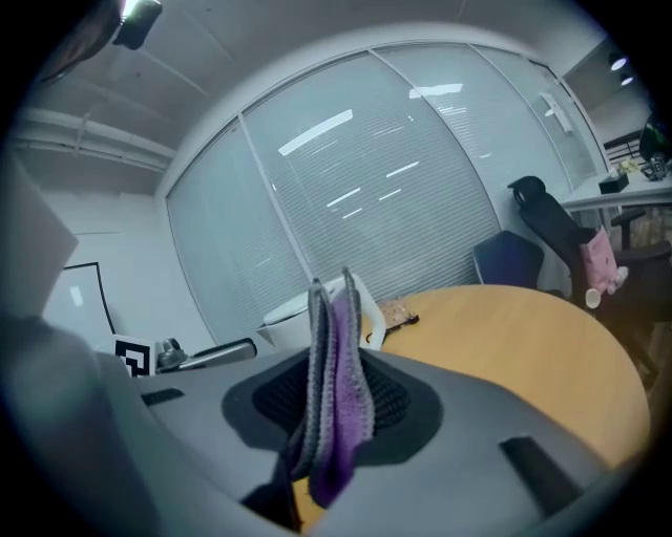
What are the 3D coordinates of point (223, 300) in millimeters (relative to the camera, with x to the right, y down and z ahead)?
(-840, 243, 1015)

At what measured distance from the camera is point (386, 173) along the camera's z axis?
0.727m

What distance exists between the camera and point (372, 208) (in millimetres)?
765

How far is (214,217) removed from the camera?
947 mm

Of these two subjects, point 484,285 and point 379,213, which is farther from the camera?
point 379,213

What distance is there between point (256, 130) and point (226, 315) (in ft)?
4.435

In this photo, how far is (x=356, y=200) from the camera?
775 millimetres

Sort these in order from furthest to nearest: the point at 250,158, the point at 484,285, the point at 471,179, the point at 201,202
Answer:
the point at 201,202
the point at 250,158
the point at 471,179
the point at 484,285

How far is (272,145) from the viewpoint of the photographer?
813 mm

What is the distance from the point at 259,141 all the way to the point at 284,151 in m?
0.237

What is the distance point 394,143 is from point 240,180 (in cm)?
96.3

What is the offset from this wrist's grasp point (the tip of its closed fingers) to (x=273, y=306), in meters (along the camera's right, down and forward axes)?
(-0.388, 0.192, 0.831)

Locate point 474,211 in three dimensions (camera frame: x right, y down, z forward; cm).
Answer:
(73.1, -30.1, 66.2)

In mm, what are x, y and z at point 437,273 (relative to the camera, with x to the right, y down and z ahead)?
(521, 29, 742)

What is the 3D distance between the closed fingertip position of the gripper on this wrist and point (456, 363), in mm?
330

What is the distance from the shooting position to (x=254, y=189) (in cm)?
86.8

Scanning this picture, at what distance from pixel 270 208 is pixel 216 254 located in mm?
544

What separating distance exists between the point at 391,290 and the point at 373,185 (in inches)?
21.71

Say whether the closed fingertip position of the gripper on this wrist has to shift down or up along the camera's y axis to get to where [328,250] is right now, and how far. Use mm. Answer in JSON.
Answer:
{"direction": "up", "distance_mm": 146}

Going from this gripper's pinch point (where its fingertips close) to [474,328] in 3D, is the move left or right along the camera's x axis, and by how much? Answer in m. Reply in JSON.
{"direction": "right", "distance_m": 0.351}

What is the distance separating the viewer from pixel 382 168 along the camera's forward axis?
72.7 centimetres

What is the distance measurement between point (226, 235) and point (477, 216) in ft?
5.019

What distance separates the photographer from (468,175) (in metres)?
0.640

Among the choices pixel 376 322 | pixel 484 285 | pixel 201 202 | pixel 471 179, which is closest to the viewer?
pixel 376 322

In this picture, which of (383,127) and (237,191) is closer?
(383,127)

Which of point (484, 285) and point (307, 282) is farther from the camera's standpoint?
point (307, 282)

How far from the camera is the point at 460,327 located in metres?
0.343
